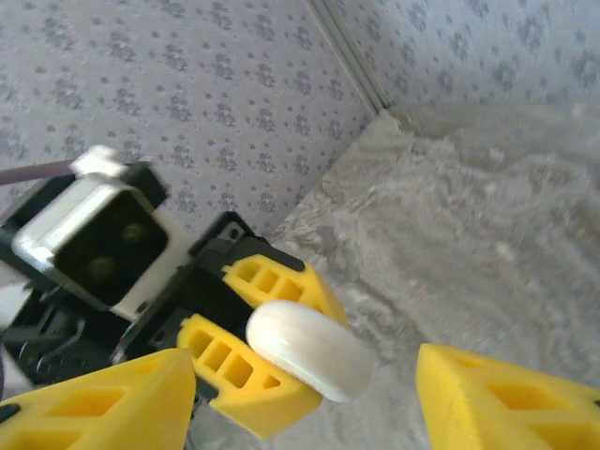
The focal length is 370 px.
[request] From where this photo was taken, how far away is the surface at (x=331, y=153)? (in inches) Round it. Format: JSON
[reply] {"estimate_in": 33}
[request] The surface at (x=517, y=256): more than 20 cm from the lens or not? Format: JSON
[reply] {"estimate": true}
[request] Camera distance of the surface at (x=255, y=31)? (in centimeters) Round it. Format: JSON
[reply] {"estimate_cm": 68}
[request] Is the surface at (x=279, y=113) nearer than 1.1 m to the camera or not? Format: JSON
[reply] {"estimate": true}
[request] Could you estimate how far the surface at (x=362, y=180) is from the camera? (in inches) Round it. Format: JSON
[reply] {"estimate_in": 27}
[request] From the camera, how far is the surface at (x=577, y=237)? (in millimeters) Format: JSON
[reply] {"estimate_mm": 383}
